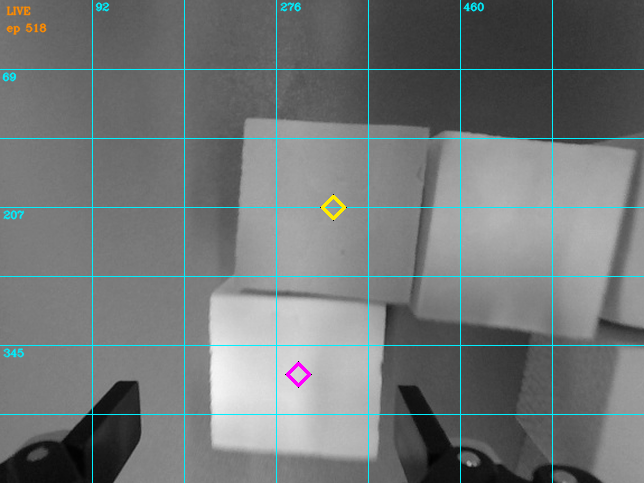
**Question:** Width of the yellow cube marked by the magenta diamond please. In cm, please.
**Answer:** 6.2 cm wide.

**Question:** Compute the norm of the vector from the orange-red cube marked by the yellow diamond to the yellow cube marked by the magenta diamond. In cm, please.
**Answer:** roughly 6.1 cm

